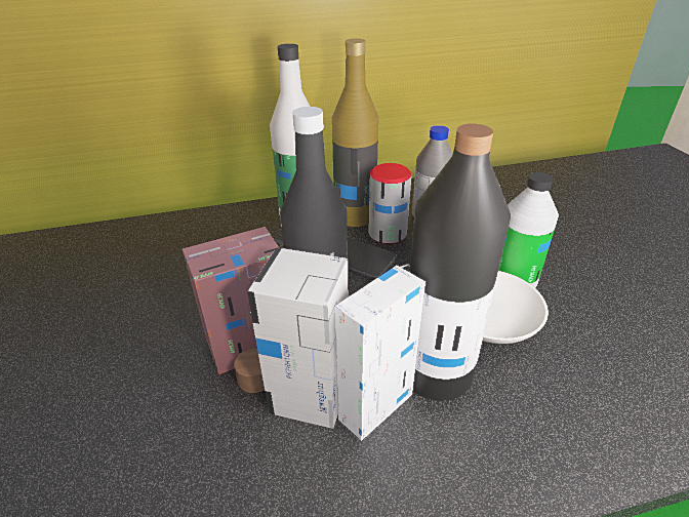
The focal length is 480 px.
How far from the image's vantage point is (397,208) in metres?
0.761

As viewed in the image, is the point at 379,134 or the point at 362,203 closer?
the point at 362,203

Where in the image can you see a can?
[389,202]

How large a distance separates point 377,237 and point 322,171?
316 mm

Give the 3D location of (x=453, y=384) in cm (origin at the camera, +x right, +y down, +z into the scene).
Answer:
(12.4, 14.2, 53.9)

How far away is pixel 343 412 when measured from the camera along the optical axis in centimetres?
51.7

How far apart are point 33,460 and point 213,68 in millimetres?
744

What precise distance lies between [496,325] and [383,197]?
25.8cm

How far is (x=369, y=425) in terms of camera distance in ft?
1.682

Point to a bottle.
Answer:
(457,264)

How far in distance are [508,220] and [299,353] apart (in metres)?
0.232

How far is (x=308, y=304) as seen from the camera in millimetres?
420

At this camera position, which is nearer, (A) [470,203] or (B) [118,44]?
(A) [470,203]

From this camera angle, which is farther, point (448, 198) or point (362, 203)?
point (362, 203)

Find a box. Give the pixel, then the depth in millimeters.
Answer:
(299, 332), 446 millimeters

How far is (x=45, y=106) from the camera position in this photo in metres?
0.909

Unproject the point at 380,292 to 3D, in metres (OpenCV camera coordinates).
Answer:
(0.034, 0.032, 0.444)

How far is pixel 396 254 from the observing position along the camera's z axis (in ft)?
2.567

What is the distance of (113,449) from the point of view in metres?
0.511

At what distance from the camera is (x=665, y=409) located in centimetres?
54.3
